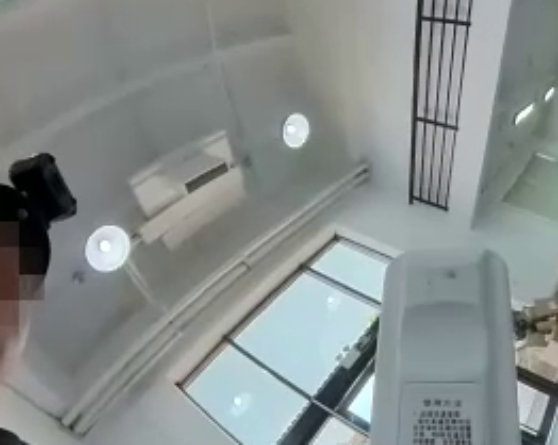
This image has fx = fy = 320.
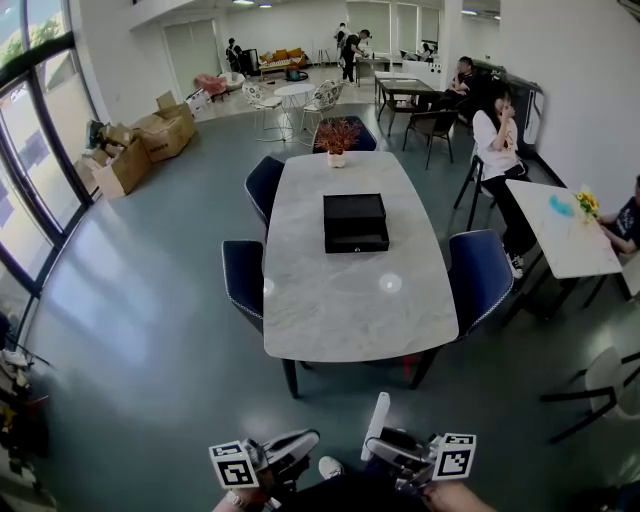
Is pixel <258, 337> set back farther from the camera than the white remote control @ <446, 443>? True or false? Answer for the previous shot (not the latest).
True.
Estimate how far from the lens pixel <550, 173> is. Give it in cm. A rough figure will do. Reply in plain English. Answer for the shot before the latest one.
I'd estimate 498 cm.
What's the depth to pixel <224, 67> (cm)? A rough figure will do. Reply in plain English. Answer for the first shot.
It's about 493 cm away.
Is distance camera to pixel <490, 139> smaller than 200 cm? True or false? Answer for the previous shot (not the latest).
False.
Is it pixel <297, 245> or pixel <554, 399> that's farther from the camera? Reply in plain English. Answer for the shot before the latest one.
Pixel <297, 245> is further.
